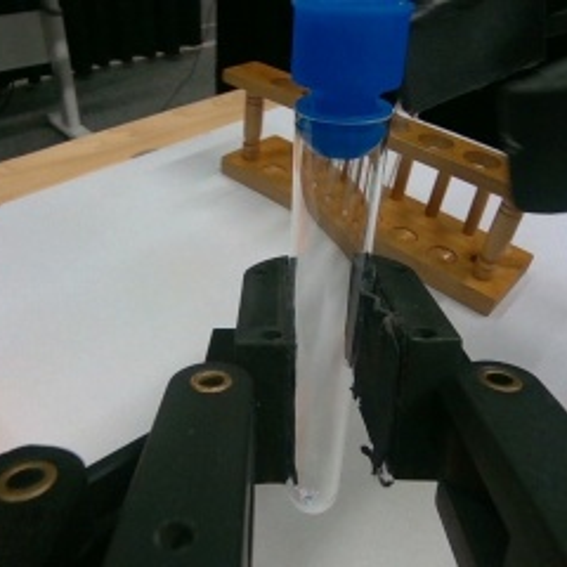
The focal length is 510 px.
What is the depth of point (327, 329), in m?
0.08
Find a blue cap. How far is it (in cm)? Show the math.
Pixel: (350, 31)
Opposite edges: (293, 73), (399, 81)
Apparent size = √((399 - 293)² + (81 - 73)²) = 106 px
Actual size ≈ 1.2 cm
Depth = focal length · actual size / apparent size = 510 · 1.2 / 106 = 5.8 cm
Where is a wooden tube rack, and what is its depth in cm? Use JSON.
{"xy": [466, 258], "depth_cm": 34.2}
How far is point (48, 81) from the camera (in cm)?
211.2
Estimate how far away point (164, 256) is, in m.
0.34
